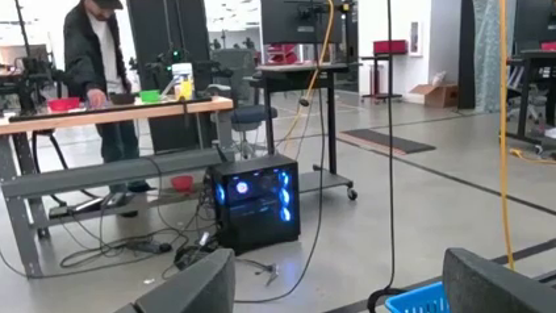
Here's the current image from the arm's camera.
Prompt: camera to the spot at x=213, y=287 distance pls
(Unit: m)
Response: 0.08 meters

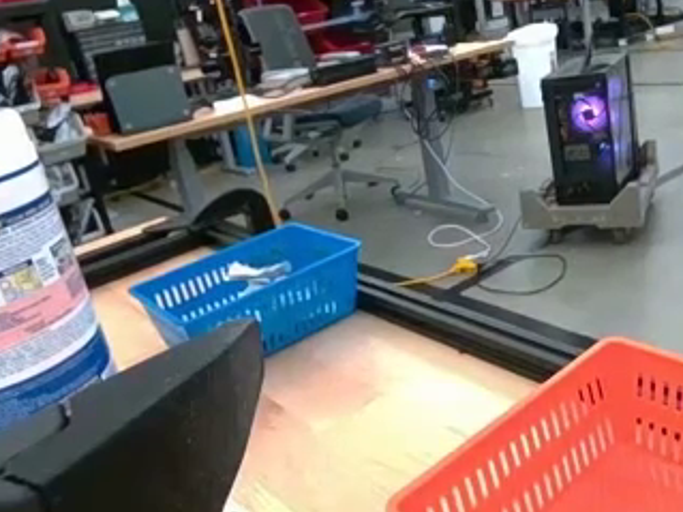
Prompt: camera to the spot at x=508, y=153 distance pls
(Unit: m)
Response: 3.61 meters

